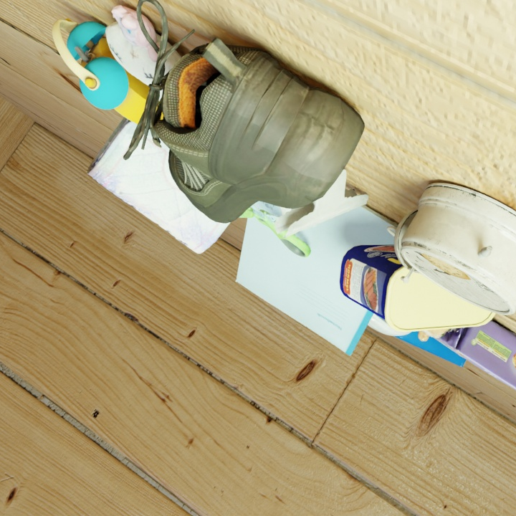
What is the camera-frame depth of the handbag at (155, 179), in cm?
72.7
